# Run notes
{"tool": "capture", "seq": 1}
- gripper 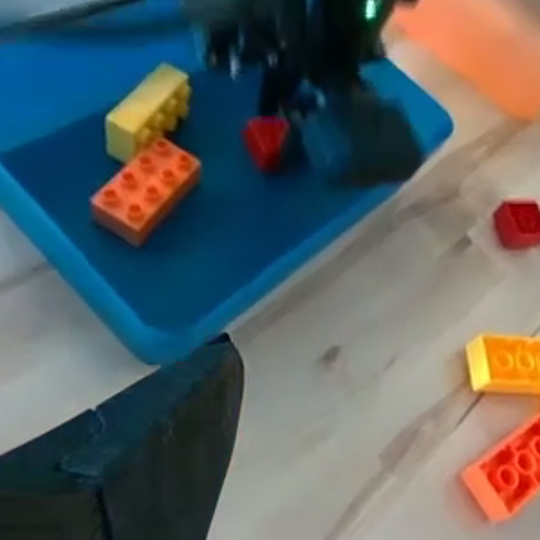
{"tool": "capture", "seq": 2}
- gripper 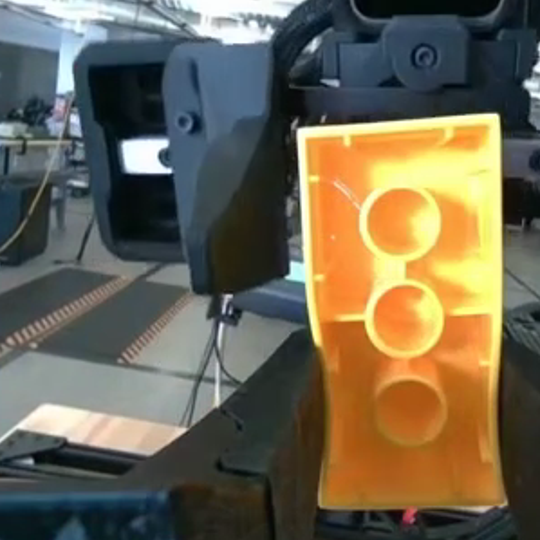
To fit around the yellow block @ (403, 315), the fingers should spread 3.1 centimetres.
